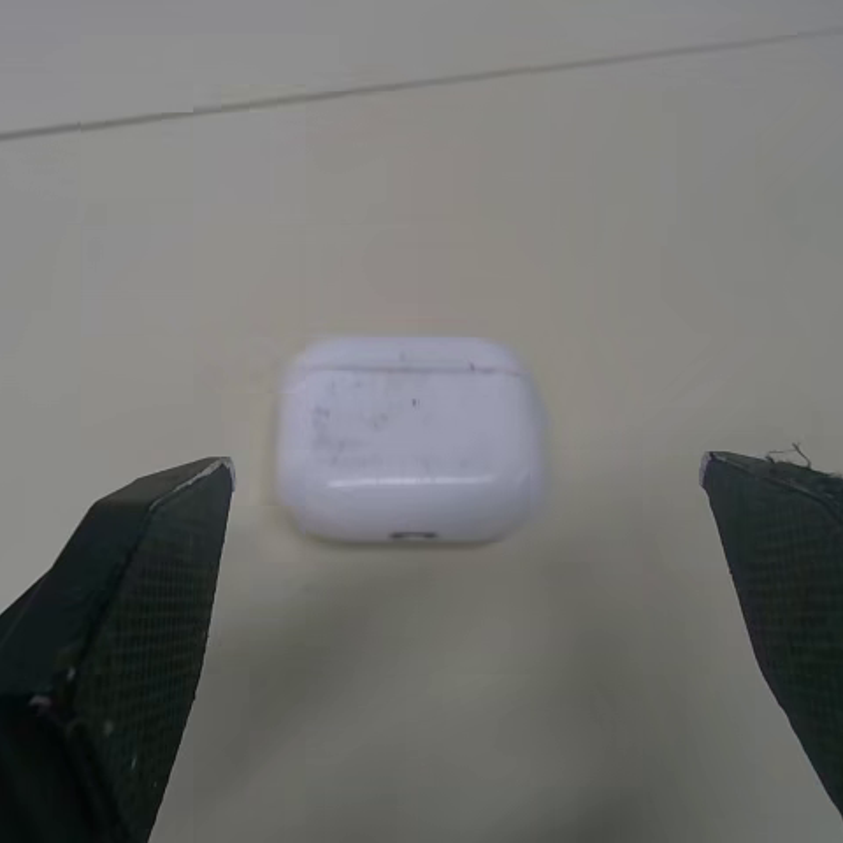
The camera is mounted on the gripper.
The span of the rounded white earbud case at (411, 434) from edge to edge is 5.2 cm.
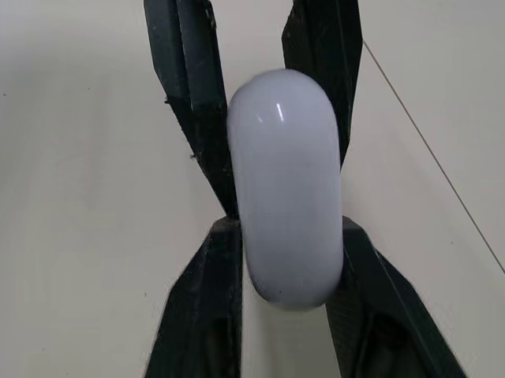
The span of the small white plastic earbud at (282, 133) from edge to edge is 2.3 cm.
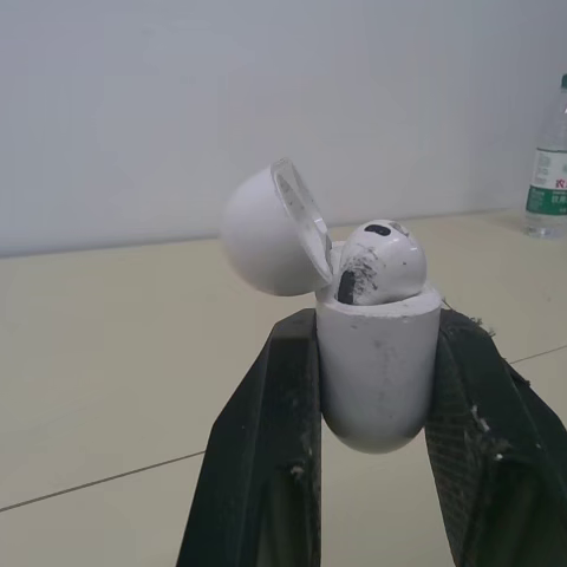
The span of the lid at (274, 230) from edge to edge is 1.7 cm.
